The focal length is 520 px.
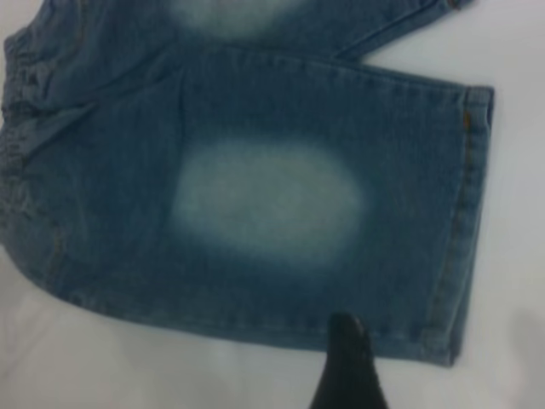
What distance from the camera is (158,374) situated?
0.447 meters

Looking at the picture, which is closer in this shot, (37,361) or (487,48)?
(487,48)

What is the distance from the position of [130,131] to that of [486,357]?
35.4 centimetres

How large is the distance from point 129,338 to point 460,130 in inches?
12.85

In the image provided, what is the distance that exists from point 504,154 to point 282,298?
18.8cm

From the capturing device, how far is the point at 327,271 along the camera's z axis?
388 millimetres

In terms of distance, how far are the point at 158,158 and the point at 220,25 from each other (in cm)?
13.2

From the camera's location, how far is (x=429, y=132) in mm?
370

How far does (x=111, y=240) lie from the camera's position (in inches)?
19.10

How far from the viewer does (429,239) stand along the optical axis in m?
0.358

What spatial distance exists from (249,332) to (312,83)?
8.02 inches

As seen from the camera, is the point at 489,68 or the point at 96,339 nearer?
the point at 489,68

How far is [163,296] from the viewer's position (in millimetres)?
449

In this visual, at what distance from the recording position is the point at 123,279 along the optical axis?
47.2cm

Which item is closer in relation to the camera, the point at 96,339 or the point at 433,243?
the point at 433,243

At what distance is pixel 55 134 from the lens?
52.7 centimetres

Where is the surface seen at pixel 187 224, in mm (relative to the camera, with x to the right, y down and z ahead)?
(-70, 13, 449)

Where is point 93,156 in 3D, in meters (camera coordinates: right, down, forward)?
(-0.170, -0.052, 0.507)

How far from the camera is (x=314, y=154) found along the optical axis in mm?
406

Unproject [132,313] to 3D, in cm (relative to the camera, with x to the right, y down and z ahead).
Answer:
(-12.1, 9.3, 46.4)

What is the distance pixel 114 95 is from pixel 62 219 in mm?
132
